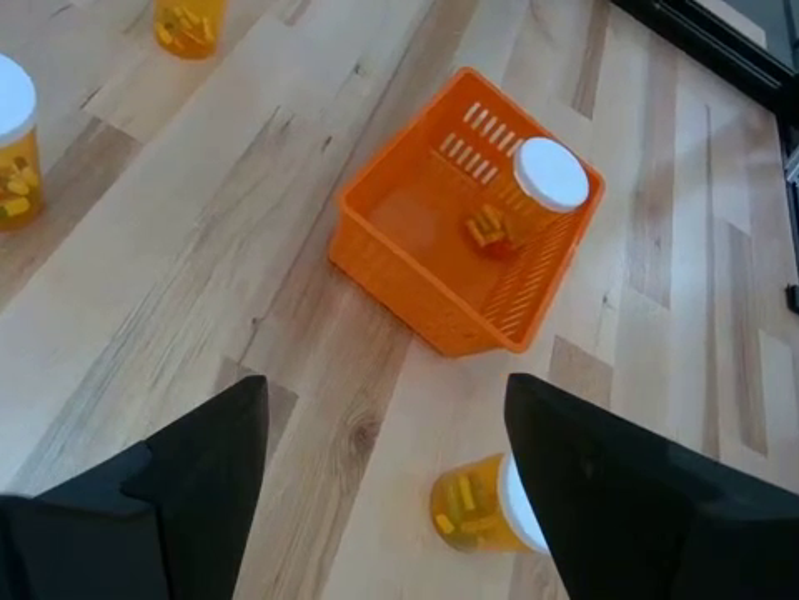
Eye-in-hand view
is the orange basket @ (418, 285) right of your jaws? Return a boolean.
true
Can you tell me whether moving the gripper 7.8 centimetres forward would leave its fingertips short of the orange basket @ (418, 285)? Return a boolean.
true
